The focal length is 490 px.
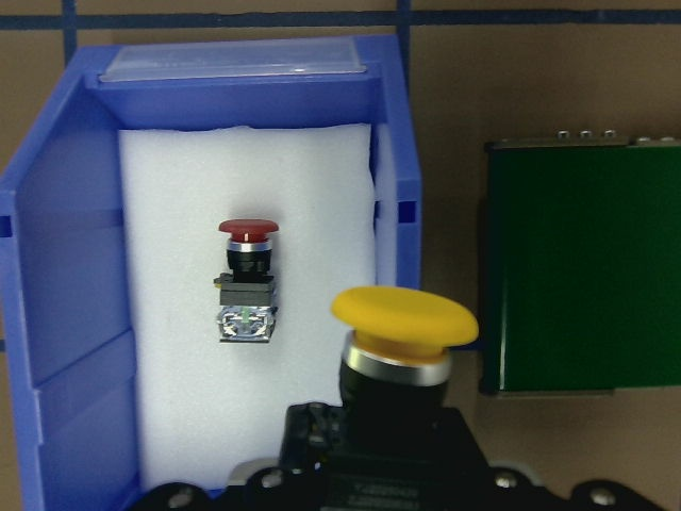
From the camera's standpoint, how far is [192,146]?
1.099ft

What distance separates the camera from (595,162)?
0.300 m

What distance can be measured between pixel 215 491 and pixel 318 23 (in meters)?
0.345

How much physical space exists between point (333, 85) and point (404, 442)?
226 millimetres

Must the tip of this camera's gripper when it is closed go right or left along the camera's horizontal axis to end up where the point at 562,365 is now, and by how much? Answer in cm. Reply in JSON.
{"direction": "right", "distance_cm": 12.7}

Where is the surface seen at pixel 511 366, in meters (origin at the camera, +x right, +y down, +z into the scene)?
(0.107, 0.070, 0.314)

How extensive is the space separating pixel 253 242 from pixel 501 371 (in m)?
0.178

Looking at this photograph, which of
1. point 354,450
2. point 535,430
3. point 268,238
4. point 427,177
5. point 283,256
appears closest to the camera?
point 354,450

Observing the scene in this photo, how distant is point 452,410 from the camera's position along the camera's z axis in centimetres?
14.8

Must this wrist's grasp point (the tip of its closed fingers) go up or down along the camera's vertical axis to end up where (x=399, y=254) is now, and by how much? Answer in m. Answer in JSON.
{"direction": "up", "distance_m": 0.059}

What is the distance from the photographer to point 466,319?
5.61 inches

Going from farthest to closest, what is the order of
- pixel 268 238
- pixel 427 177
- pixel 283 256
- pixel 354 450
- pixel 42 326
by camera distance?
pixel 427 177, pixel 283 256, pixel 268 238, pixel 42 326, pixel 354 450

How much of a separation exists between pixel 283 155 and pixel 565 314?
0.691 ft

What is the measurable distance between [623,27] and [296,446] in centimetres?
37.8

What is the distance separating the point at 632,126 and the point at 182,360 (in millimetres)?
370

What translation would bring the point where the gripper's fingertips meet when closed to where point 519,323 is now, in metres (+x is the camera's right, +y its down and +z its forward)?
(0.099, -0.016, 0.151)

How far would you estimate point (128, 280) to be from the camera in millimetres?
344

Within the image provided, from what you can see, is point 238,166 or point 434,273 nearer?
point 238,166

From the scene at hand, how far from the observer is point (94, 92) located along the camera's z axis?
0.298m

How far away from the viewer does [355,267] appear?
34.5 centimetres

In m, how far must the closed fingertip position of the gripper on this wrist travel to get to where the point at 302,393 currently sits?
0.202

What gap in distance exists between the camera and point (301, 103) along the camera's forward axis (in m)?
0.312

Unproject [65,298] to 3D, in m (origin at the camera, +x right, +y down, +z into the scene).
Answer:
(-0.153, 0.023, 0.272)

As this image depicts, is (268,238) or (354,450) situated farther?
(268,238)

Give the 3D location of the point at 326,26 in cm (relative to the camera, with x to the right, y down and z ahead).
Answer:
(-1.2, -16.5, 35.2)

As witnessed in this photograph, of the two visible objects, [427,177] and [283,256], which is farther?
[427,177]

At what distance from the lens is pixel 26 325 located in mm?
240
